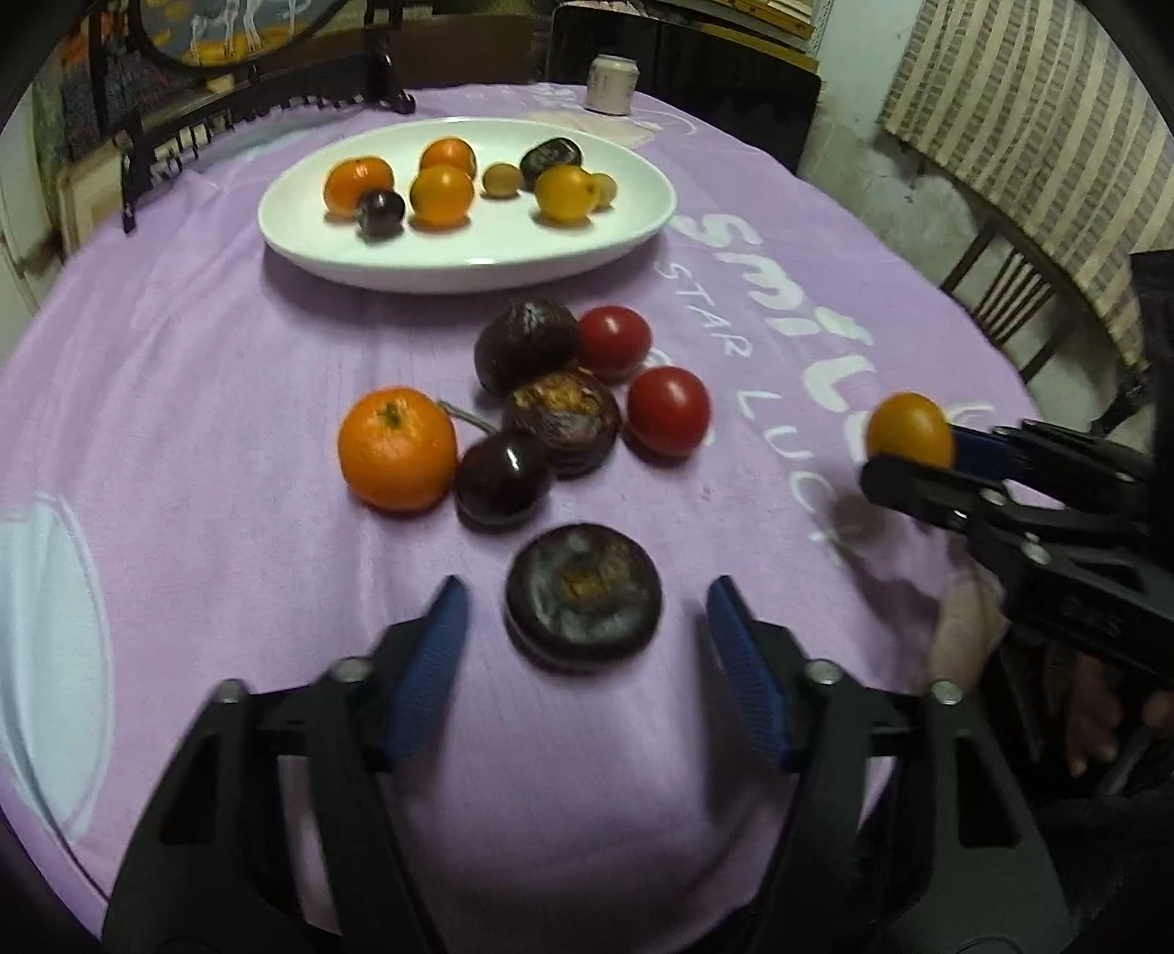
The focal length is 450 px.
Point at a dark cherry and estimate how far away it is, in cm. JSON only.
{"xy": [503, 478], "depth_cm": 12.3}
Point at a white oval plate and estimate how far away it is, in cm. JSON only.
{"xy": [469, 267], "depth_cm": 15.8}
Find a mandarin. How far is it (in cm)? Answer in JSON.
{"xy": [396, 448], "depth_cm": 11.7}
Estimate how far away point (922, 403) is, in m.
0.122
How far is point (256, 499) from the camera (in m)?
0.124
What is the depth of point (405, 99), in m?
0.394
